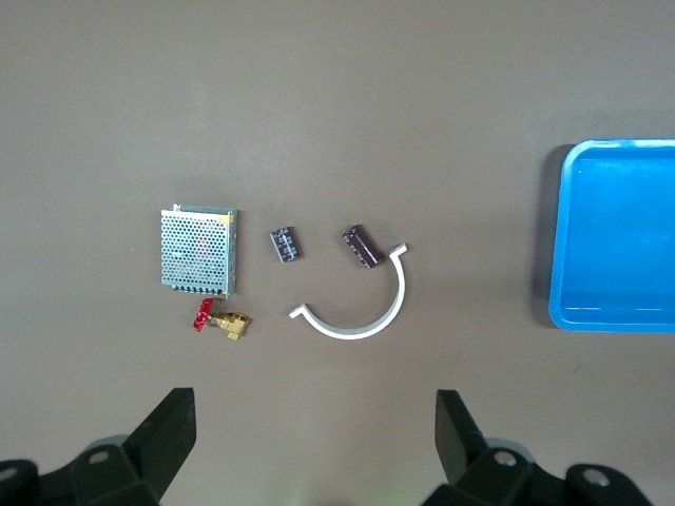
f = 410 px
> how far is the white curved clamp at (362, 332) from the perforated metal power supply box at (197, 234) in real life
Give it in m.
My estimate is 0.278 m.
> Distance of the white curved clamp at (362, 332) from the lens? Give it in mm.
Approximately 610 mm.
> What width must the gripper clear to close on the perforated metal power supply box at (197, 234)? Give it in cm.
Best guess: 10.7 cm.
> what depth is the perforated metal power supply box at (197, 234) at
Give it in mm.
About 580 mm from the camera.
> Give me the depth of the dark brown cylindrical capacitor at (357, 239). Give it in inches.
The depth is 22.9 in.
